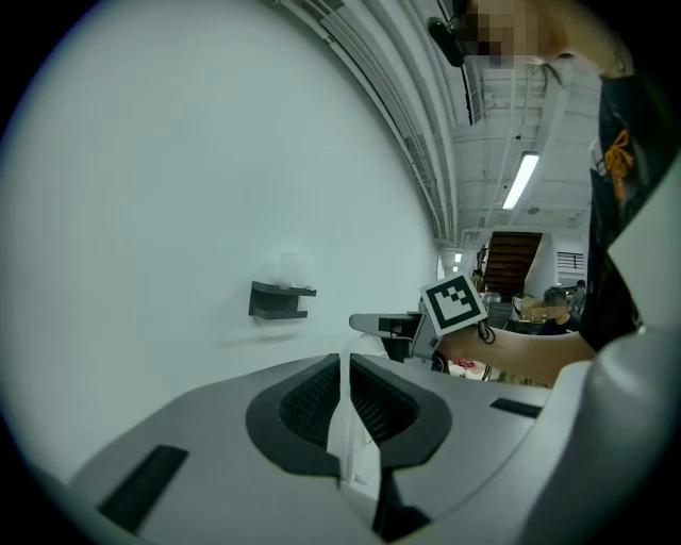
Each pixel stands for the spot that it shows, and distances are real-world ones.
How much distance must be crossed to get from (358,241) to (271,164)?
0.545m

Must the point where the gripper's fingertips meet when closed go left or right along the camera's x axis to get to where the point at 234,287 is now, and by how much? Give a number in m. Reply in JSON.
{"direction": "left", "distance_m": 0.299}

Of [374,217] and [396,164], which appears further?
[396,164]

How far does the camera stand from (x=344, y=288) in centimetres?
77.2

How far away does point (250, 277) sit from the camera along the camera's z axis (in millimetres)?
419

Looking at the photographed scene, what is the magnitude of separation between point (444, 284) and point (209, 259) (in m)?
0.479

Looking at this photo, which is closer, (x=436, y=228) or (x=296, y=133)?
(x=296, y=133)

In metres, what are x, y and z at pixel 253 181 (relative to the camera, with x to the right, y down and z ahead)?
(-0.259, -0.268, 0.394)

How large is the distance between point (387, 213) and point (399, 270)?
1.754ft

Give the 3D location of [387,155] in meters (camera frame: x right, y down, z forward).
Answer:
(0.372, -0.987, 1.144)

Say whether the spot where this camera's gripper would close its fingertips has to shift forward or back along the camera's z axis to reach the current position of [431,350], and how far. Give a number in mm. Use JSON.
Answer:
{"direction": "forward", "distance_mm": 59}

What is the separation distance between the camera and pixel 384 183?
109.1 cm

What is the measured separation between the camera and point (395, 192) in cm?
127.2

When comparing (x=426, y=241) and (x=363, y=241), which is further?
(x=426, y=241)

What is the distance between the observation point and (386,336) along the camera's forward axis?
0.209m

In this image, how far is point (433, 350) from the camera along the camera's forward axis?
0.167m

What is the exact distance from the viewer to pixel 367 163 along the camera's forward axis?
88.7 centimetres

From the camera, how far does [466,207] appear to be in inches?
98.50

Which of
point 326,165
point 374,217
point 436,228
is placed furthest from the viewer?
point 436,228

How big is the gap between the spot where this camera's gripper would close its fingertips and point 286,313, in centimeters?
37.7

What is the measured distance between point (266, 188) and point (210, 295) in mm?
341

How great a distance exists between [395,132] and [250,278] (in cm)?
160.8

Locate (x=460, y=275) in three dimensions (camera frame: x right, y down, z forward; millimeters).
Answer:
(145, 2, 174)

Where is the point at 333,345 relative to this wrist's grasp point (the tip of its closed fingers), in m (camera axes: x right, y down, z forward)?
(-0.054, 0.290, 0.623)

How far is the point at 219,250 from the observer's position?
13.63 inches

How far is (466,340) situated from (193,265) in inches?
21.20

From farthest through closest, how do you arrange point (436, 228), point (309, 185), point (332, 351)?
point (436, 228) > point (332, 351) > point (309, 185)
